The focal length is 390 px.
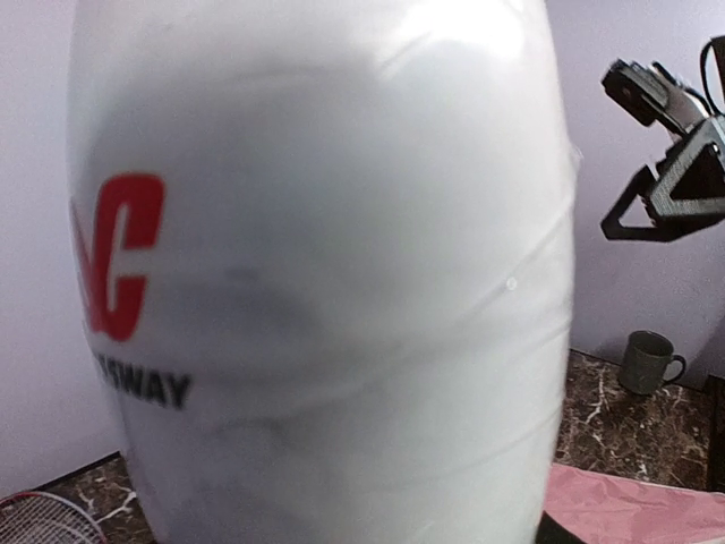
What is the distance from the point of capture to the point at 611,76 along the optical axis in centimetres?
22.3

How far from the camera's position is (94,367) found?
18.14 inches

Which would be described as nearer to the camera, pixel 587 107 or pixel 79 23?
pixel 79 23

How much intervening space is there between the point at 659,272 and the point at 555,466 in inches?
17.22

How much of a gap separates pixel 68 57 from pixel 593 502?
0.868 metres

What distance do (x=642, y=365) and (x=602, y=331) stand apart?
0.191m

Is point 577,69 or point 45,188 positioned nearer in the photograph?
point 45,188

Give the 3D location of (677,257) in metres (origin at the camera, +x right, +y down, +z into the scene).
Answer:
(0.613, -0.029, 0.554)

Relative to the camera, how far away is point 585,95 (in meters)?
0.603

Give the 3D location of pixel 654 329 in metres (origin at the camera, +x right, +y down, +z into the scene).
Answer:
(0.606, 0.112, 0.613)

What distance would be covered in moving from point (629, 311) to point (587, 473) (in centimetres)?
39.0

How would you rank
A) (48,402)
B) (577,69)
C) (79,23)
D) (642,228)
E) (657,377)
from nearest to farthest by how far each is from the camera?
(642,228), (79,23), (48,402), (657,377), (577,69)

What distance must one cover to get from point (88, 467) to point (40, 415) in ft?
0.387

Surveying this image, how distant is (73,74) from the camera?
13.92 inches

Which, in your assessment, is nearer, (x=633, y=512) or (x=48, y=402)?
(x=633, y=512)

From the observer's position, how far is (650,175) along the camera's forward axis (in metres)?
0.249

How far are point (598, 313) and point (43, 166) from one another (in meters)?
0.987

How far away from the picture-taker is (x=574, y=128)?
0.642 meters

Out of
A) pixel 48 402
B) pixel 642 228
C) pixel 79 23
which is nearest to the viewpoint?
pixel 642 228

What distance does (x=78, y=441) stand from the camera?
0.448m

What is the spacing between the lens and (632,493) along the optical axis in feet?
1.186

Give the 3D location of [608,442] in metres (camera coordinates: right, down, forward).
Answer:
(0.383, 0.253, 0.456)

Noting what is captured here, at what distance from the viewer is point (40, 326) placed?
395 mm
